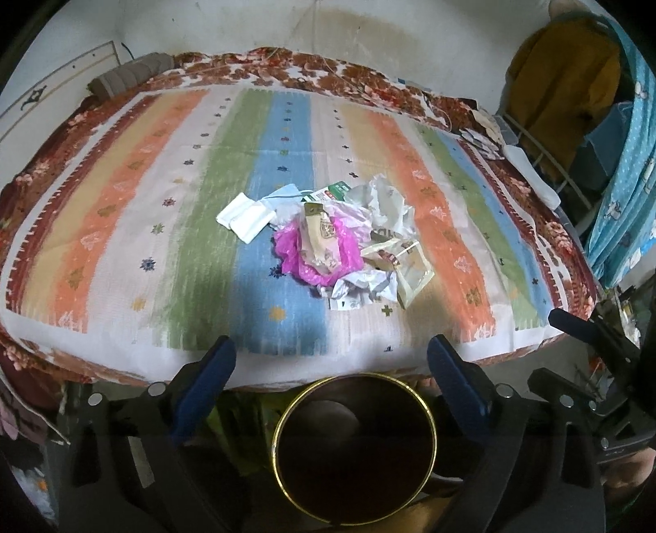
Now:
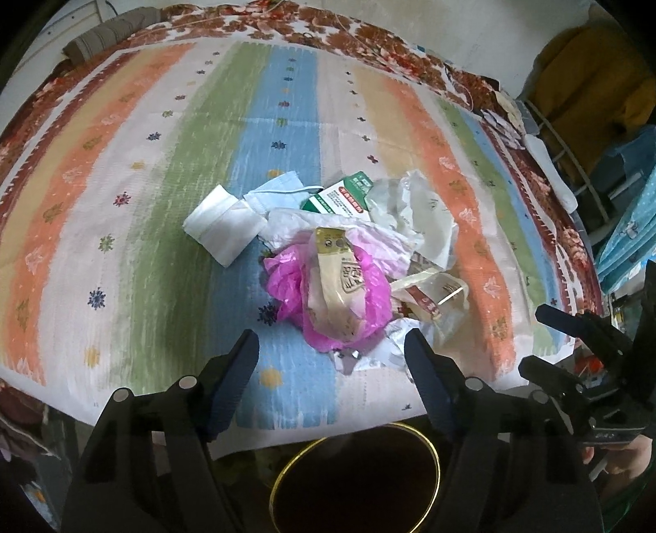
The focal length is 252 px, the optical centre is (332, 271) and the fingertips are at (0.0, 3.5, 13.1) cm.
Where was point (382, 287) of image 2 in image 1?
[350, 239]
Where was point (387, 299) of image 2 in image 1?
[356, 249]
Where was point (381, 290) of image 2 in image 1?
[350, 241]
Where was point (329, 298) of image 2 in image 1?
[313, 241]
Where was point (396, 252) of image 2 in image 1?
[360, 221]
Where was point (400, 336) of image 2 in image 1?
[371, 280]
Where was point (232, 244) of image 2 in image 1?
[252, 228]
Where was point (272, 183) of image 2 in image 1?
[279, 191]
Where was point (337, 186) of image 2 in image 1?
[323, 190]
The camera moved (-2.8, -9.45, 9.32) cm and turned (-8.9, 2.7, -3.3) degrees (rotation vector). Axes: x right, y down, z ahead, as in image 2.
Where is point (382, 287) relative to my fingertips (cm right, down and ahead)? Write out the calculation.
Match in image 1: (350, 239)
Lens distortion: small
Corrected for the turn = (350, 239) rotated by (8.9, -2.7, 3.3) degrees = (341, 199)
Disparity in y = 199 - 287 = -88 px
Pixels from centre = 199 - 271 = -72 px
Depth = (focal length * move down - pixels from centre * move ahead) / disparity = (252 * (-9.45) - (-72) * 9.32) / (-88) = (-2381.4 - (-671.04)) / (-88) = -1710.36 / (-88) = 19.4 cm
Right of the camera ≈ 4.0 cm
Down from the camera ≈ 1.3 cm
From the fingertips = (right, down, depth) - fingertips = (4.0, 1.3, 19.4) - (0.0, 3.5, 13.1) = (4.0, -2.2, 6.3) cm
Between the fingers? no
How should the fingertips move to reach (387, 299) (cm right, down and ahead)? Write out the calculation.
Match in image 1: (356, 249)
Lens distortion: small
Corrected for the turn = (356, 249) rotated by (8.9, -2.7, 3.3) degrees = (347, 210)
Disparity in y = 210 - 299 = -89 px
Pixels from centre = 210 - 271 = -61 px
Depth = (focal length * move down - pixels from centre * move ahead) / disparity = (252 * (-9.45) - (-61) * 9.32) / (-89) = (-2381.4 - (-568.52)) / (-89) = -1812.88 / (-89) = 20.4 cm
Right of the camera ≈ 4.6 cm
Down from the camera ≈ 2.3 cm
From the fingertips = (right, down, depth) - fingertips = (4.6, 2.3, 20.4) - (0.0, 3.5, 13.1) = (4.6, -1.2, 7.3) cm
Between the fingers? no
